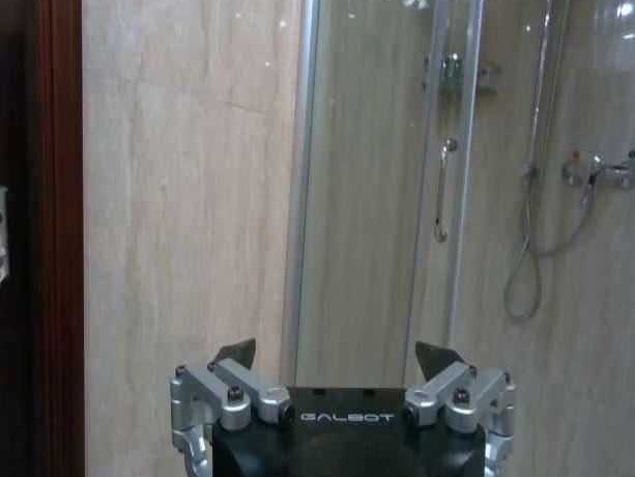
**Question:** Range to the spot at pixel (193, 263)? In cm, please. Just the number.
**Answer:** 77.1

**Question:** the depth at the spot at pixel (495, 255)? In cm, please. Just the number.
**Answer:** 129.4

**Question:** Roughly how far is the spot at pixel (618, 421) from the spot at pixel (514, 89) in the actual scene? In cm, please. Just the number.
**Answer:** 89.9

